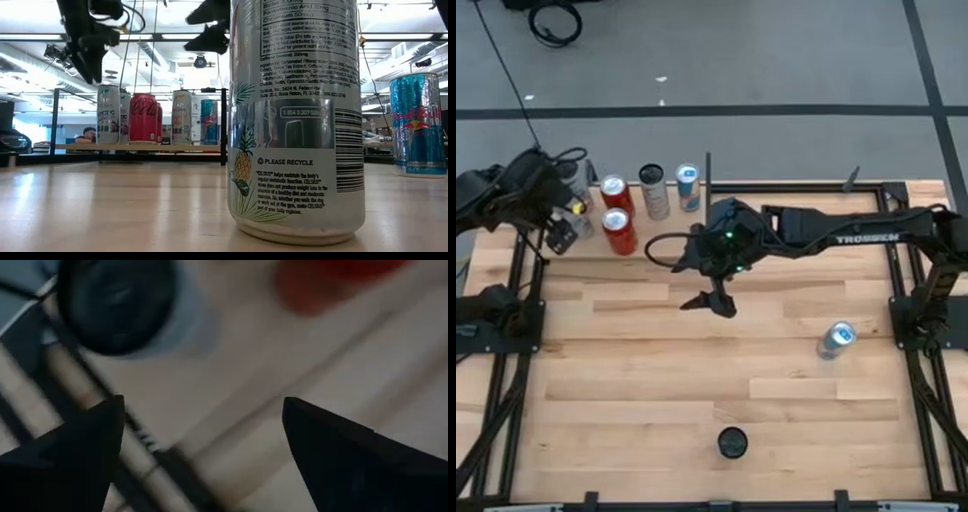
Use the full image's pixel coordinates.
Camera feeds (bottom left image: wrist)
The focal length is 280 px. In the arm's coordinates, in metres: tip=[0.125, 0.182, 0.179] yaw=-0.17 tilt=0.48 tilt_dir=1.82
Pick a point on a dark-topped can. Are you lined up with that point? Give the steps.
Dark-topped can: at (115, 289)
Going straight down, the gripper lands at: (232, 398)
Error right in the picture ≈ -0.036 m
Error up in the picture ≈ 0.048 m
Picture right, in the arm's axes = (cos(yaw), sin(yaw)) = (cos(-0.17), sin(-0.17)) = (0.986, -0.169)
Picture up, in the arm's axes = (-sin(yaw), cos(yaw)) = (0.169, 0.986)
Move = error right × picture right + error up × picture up = -0.036 × (0.986, -0.169) + 0.048 × (0.169, 0.986) = (-0.027, 0.053) m
Goal = tip + move = (0.125, 0.182) + (-0.027, 0.053) = (0.098, 0.235) m
Length of the move = √((-0.027)² + 0.053²) = 0.059 m
Lined up (within 0.02 m)? 0.059 ≥ 0.02, so no
